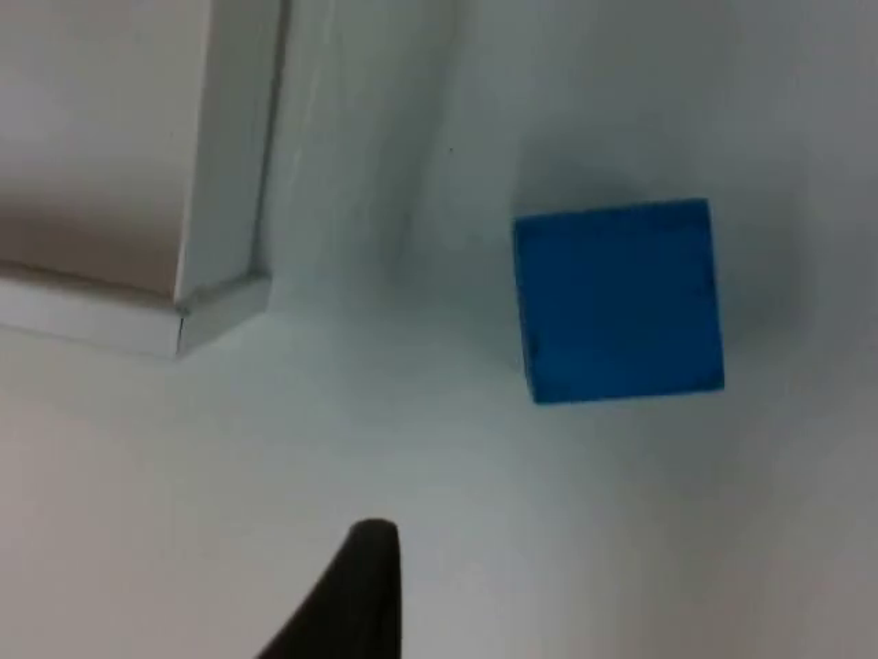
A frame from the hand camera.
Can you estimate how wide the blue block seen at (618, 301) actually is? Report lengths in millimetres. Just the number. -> 49
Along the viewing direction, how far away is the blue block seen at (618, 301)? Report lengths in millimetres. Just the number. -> 212
